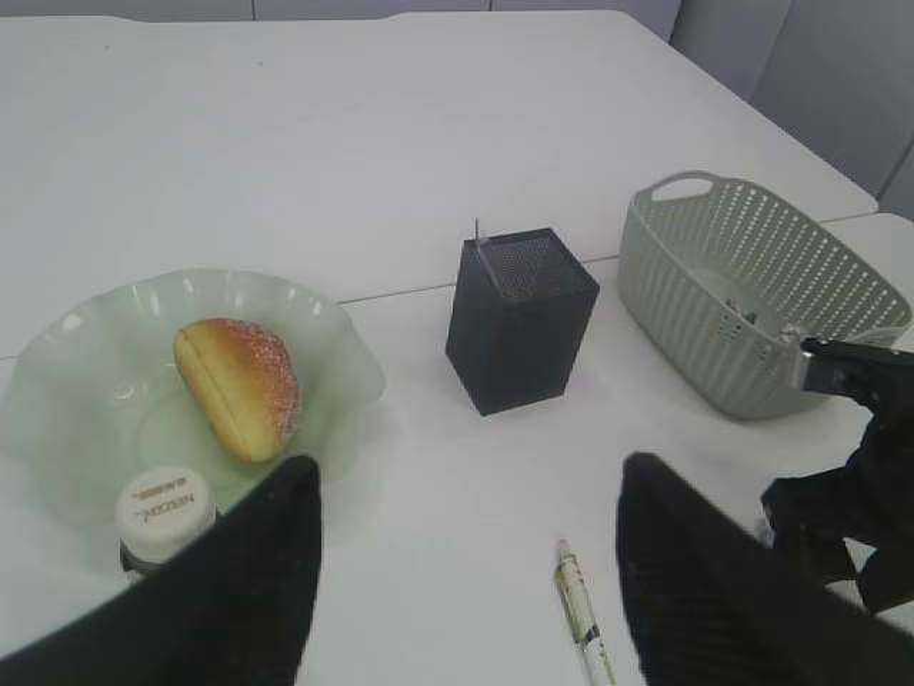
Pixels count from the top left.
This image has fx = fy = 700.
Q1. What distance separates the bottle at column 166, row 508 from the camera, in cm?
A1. 25.0cm.

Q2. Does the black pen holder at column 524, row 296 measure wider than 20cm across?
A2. No.

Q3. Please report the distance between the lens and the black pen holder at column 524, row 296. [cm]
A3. 44.7cm.

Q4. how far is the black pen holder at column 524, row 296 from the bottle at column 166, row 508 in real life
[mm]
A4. 258mm.

